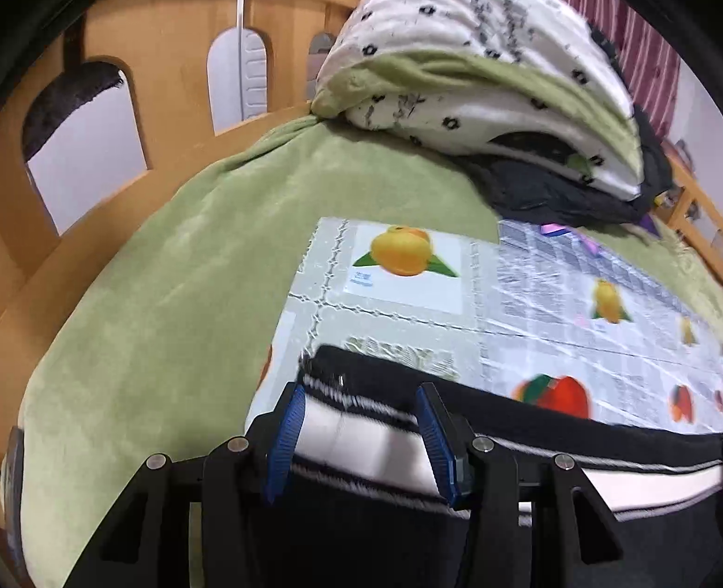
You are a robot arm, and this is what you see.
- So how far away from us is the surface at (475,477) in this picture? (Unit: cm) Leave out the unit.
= 6.3
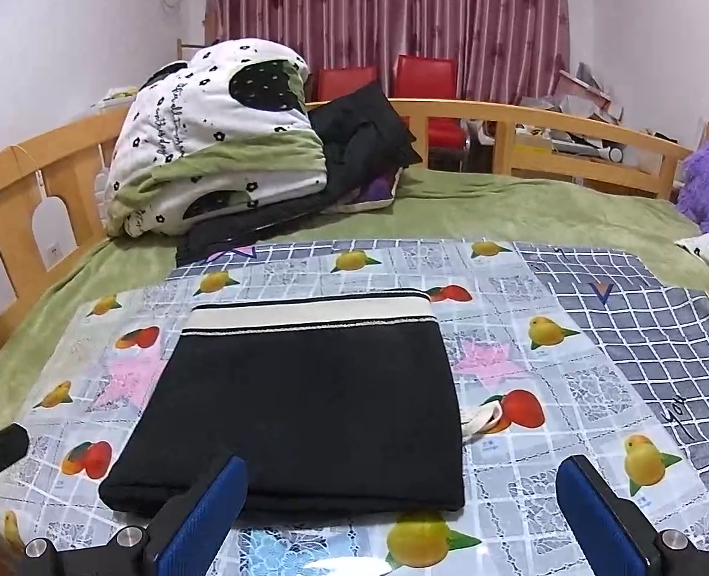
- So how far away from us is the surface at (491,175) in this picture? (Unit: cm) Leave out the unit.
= 112.2
